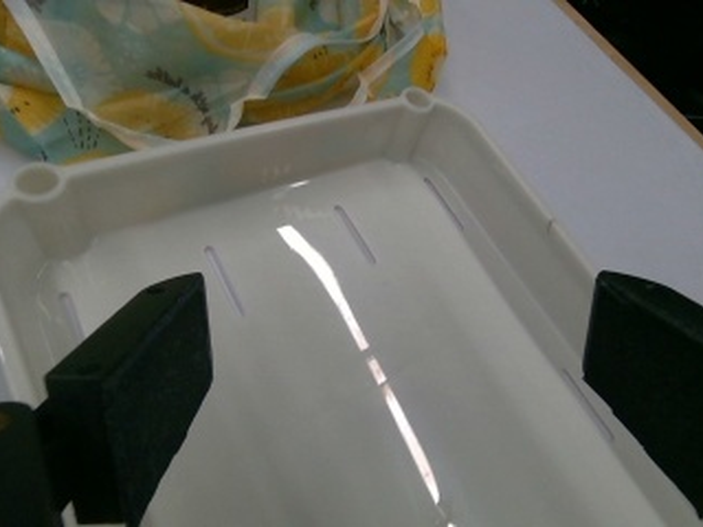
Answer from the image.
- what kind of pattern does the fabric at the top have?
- it has a yellow fruit-like print on a light blue-green background.
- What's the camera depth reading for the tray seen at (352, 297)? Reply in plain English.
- I'd estimate 0.209 meters.
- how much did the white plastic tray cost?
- can't tell from the photo
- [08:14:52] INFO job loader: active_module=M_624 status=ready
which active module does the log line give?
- the log line gives the active module as M_624.
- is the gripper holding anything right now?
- no, its dark jaws are open with nothing held between them.
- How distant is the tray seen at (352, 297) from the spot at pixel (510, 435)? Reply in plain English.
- Approximately 0.088 meters.
